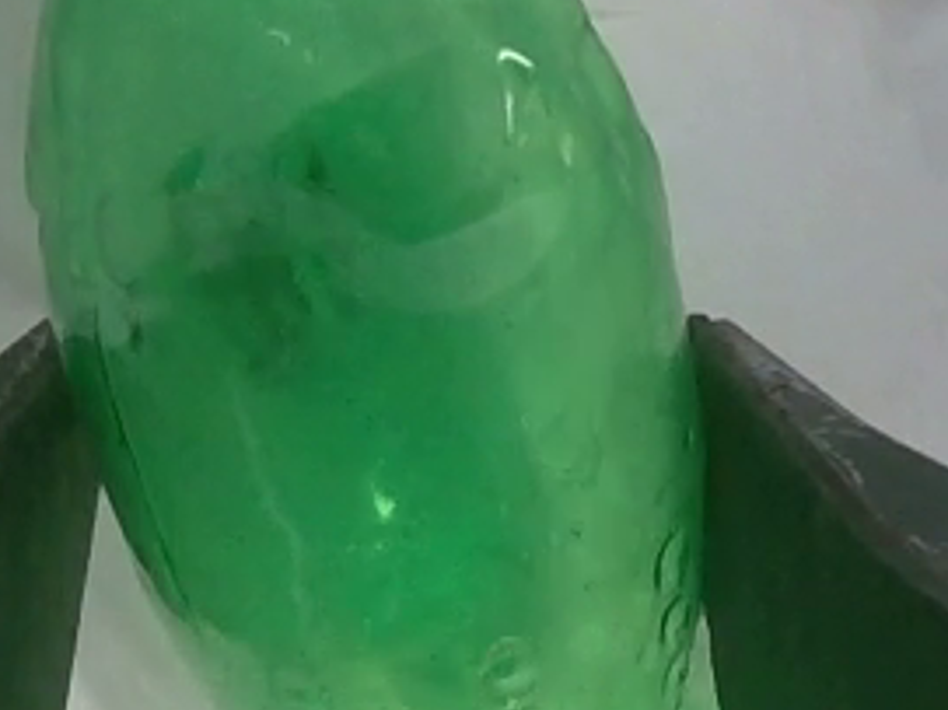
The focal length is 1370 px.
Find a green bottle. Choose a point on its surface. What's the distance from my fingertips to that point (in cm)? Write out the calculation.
Where the fingertips would meet: at (397, 361), depth: about 14.9 cm
Green bottle: at (351, 204), depth: about 10.9 cm
Forward = object depth - fingertip depth = 10.9 - 14.9 = -4.0 cm
Right of the fingertips: about -0.3 cm
Down from the fingertips: about -1.7 cm
Total distance = sqrt(forward^2 + right^2 + down^2) = sqrt((-4.0)^2 + (-0.3)^2 + (-1.7)^2) = 4.4 cm
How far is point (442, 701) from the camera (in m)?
0.123
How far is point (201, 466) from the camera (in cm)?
11.9
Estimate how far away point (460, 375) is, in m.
0.113
